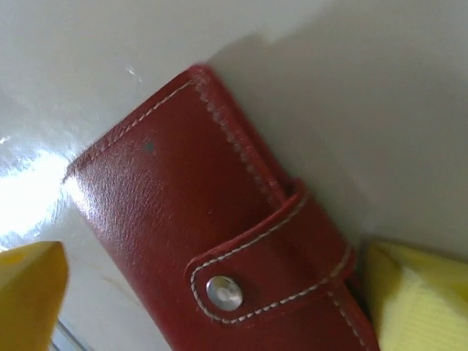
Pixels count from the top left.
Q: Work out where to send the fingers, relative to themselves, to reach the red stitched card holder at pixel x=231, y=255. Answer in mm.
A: In the end effector's own frame, reaching the red stitched card holder at pixel x=231, y=255 takes a move of 4 mm right, 7 mm up and 5 mm back.
